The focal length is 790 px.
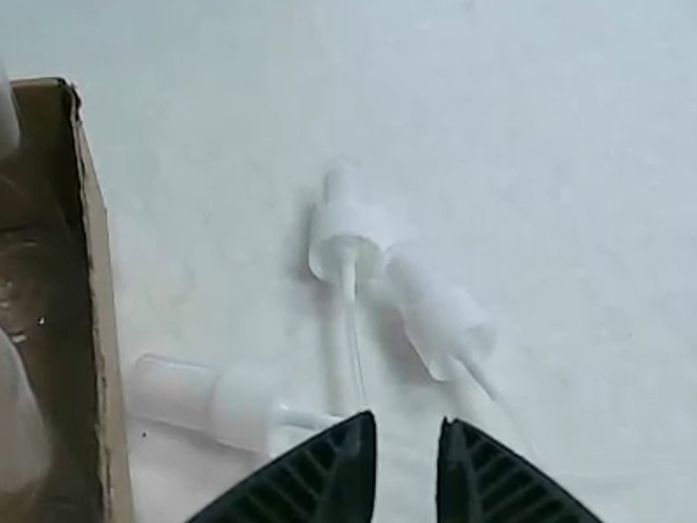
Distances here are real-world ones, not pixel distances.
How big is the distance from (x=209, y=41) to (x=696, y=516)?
264mm

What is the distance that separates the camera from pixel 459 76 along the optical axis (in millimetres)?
338

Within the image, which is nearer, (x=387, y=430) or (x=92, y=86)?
(x=387, y=430)

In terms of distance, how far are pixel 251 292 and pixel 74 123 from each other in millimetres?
71

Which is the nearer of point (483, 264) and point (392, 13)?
point (483, 264)

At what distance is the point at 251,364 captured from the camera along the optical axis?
0.795 feet

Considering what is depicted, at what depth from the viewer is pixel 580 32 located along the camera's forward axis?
14.18 inches

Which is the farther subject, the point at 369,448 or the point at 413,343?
the point at 413,343

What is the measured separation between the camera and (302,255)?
271mm

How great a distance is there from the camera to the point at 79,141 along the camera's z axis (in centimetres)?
23.0

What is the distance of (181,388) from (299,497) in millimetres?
112

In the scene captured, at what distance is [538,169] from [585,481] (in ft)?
0.426

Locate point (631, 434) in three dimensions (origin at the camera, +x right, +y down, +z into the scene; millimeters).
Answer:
(84, 51, 227)

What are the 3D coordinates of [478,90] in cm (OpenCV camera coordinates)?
(5.4, -7.1, 33.2)

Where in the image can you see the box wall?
[95,248]

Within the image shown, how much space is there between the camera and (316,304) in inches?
10.14

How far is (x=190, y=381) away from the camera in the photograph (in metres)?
0.219

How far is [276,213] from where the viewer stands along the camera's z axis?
0.284m
